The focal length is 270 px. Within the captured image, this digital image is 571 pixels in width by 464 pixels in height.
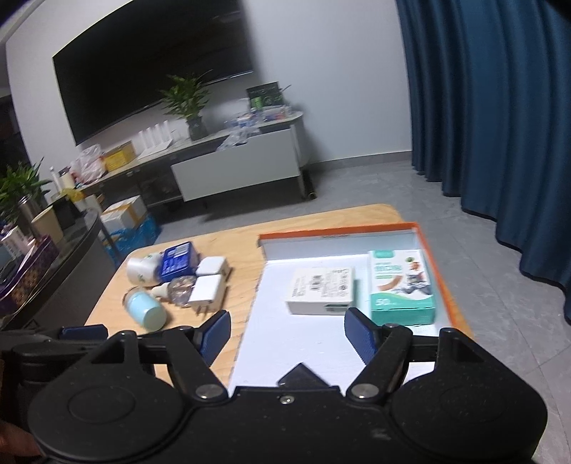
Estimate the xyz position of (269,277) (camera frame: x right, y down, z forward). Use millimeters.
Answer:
(-25, 36, 375)

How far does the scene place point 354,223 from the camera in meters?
0.44

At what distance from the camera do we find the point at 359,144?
1.54 m

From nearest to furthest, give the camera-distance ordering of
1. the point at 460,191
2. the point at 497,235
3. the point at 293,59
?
the point at 497,235, the point at 460,191, the point at 293,59

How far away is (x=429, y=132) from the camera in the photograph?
1152 millimetres

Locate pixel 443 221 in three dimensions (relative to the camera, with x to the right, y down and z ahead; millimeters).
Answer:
(678, -132, 1018)

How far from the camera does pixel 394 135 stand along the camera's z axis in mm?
1476

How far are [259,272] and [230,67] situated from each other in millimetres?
1345

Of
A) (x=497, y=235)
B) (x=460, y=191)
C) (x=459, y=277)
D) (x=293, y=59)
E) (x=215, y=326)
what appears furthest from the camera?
(x=293, y=59)

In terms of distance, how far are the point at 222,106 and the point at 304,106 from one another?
1.585 feet

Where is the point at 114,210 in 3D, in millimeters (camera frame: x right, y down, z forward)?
(-936, -223, 1215)

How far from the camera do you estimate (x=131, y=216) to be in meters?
1.21

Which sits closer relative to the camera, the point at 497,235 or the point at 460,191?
the point at 497,235

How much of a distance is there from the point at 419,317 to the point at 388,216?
0.24 m

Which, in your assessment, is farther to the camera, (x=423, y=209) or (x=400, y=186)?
(x=400, y=186)

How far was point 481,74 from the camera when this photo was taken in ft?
2.05

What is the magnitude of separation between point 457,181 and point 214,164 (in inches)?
46.38

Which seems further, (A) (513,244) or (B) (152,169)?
(B) (152,169)

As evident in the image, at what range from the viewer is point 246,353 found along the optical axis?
0.917ft

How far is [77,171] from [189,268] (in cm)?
146.2

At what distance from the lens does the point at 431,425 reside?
40 millimetres

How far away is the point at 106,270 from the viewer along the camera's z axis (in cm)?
70.8

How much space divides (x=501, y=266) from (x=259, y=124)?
1.21 metres
